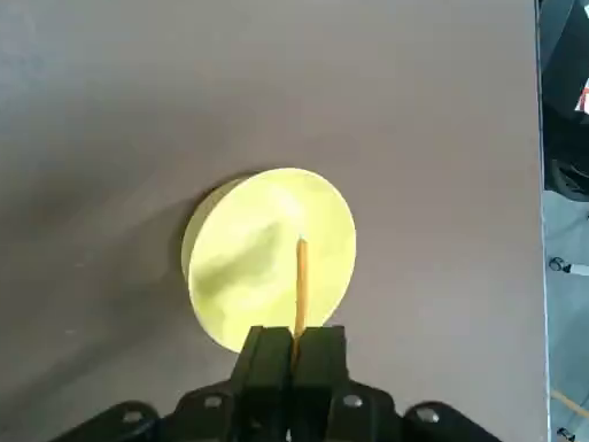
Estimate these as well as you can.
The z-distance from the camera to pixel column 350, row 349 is 393 mm.
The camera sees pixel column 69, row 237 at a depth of 250 mm.
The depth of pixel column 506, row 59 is 430 mm.
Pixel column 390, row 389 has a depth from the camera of 438 mm.
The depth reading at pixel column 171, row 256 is 284 mm.
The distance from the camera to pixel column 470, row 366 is 516 mm.
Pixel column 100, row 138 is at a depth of 247 mm.
